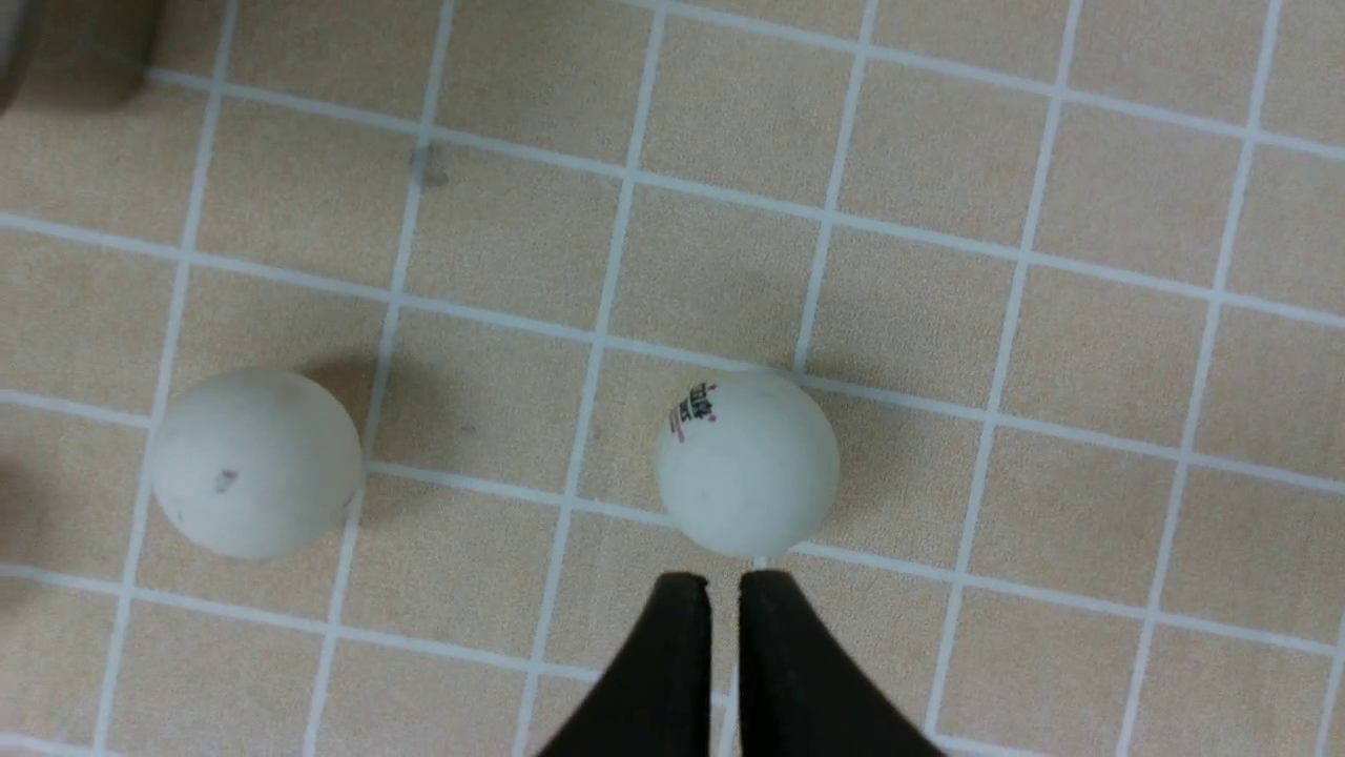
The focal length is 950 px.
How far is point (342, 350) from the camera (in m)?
0.22
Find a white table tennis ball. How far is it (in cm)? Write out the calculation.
Position in the image: (259, 464)
Endpoints: (256, 368), (256, 558)
Span in pixels = 558 - 368 = 190 px
Real span ≈ 3.8 cm
Depth = focal length × real span / span in pixels = 950 × 3.8 / 190 = 19.0 cm
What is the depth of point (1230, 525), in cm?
23.3
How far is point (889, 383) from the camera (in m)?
0.23
